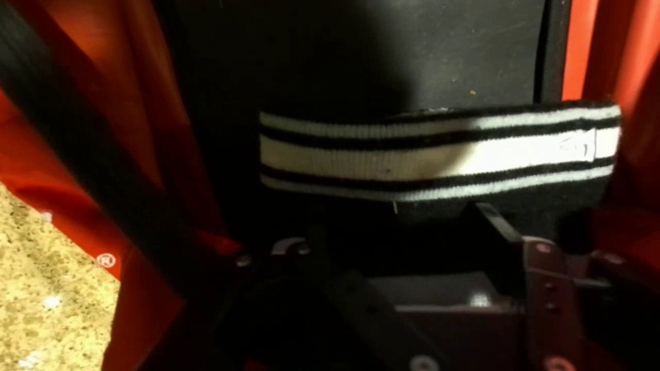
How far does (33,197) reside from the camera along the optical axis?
177 mm

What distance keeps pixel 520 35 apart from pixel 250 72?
0.157m

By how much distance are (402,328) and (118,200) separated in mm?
91

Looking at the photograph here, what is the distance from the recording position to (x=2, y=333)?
0.927 ft

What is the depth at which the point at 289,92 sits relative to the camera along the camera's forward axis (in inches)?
8.88

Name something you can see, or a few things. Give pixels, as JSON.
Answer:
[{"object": "head sock", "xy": [438, 159]}]

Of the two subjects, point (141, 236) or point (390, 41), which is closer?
point (141, 236)

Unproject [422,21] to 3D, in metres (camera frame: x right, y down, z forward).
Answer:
(0.050, -0.092, 0.211)

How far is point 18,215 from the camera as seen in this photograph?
0.247 meters

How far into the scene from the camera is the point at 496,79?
23.0 centimetres

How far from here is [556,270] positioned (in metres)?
0.109

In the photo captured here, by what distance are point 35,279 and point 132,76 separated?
0.599 ft

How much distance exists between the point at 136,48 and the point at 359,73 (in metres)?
0.119

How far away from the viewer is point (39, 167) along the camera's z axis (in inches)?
6.54

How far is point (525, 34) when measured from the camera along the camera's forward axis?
0.714 feet

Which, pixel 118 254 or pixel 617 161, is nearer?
pixel 118 254

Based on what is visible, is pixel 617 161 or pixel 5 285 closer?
pixel 617 161

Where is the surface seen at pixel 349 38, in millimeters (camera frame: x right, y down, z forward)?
(10, -84, 214)
